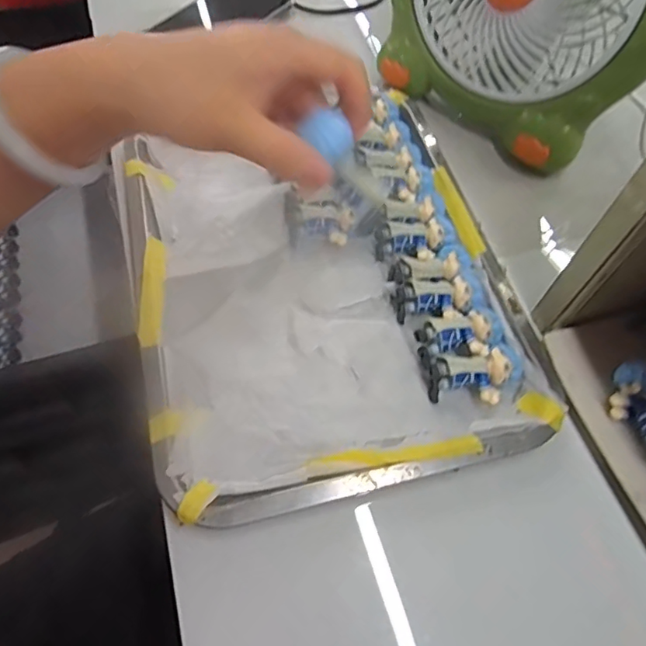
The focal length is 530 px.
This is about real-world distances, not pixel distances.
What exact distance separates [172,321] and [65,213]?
0.51 meters

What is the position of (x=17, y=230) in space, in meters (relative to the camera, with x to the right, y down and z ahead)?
(-0.438, -0.132, 0.756)

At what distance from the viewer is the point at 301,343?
0.36m

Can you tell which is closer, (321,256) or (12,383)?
(321,256)

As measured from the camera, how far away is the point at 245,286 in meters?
0.38

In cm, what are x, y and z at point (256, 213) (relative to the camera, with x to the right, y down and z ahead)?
(-5.1, -8.4, 40.4)

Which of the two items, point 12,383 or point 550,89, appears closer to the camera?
point 550,89

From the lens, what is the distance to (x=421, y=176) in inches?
16.79

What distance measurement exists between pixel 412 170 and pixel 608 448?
25.0cm

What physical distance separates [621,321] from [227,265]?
0.29m

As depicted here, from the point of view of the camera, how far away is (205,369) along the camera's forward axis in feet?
1.14

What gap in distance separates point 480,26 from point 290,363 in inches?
12.67

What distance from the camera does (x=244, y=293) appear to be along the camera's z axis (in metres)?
0.38

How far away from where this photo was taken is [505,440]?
328mm

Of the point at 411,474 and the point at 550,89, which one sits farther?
the point at 550,89

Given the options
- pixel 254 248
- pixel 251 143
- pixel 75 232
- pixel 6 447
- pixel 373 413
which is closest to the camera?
pixel 251 143

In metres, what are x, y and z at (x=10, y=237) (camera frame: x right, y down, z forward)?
(-0.448, -0.123, 0.755)

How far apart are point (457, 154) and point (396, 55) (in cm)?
10.7

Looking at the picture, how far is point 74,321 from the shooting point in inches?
27.33

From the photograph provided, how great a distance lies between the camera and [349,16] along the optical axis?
578 mm

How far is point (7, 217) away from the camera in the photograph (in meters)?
0.28

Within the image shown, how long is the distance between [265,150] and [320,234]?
0.634 feet

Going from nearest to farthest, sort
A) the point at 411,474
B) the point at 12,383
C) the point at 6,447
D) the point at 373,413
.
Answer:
the point at 411,474
the point at 373,413
the point at 12,383
the point at 6,447
